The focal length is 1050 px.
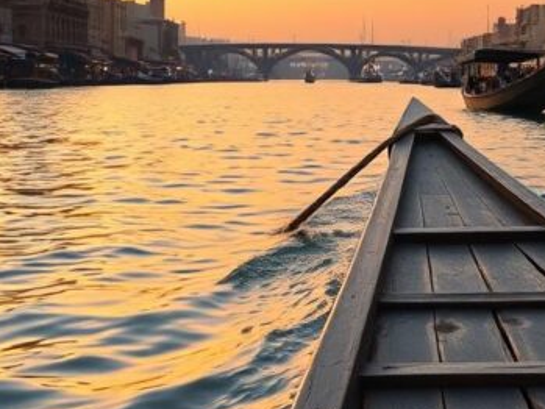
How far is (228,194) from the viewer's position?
13977 millimetres

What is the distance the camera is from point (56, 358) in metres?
5.98

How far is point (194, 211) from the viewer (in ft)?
40.0

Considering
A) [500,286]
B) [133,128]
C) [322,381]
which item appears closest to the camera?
[322,381]

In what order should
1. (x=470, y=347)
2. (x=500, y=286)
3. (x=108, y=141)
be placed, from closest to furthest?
(x=470, y=347) < (x=500, y=286) < (x=108, y=141)

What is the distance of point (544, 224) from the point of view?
7.02 meters

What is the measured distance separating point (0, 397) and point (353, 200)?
8.44 meters

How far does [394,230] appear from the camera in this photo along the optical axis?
6969 millimetres

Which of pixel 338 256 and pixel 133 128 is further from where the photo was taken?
pixel 133 128

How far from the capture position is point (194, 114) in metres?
41.1

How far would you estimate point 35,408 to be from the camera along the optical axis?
5.13m

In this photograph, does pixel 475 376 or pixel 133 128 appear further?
pixel 133 128

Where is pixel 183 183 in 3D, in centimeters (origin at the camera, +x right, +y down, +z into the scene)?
(-123, -30, 1522)

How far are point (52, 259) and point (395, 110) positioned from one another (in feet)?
142

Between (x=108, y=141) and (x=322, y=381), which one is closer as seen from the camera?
(x=322, y=381)

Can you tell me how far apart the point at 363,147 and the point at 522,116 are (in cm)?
1534

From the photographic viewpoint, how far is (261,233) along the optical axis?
34.8ft

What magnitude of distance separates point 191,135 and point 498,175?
60.6ft

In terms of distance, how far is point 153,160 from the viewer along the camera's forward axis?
19.3 meters

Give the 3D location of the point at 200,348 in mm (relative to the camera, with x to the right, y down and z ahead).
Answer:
(-401, 832, 6201)

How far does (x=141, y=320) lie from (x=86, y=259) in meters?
2.26

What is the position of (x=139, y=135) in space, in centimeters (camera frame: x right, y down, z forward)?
(-324, -174, 2689)

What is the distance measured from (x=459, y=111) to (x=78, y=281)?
122 ft
